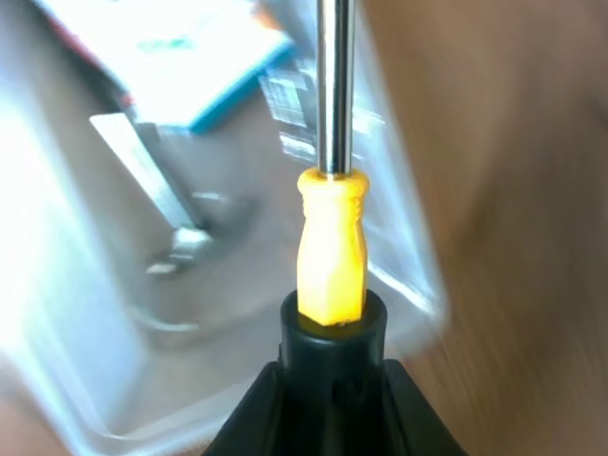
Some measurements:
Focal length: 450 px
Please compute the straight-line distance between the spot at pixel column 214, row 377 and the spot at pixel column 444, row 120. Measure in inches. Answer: 9.5 inches
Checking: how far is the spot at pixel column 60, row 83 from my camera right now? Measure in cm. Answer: 27.7 centimetres
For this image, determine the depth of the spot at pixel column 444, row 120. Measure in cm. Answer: 31.3 centimetres
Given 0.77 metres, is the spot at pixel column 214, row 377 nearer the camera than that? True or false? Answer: true
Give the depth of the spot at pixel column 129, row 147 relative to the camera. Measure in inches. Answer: 11.3 inches
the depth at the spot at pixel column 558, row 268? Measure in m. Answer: 0.342 metres
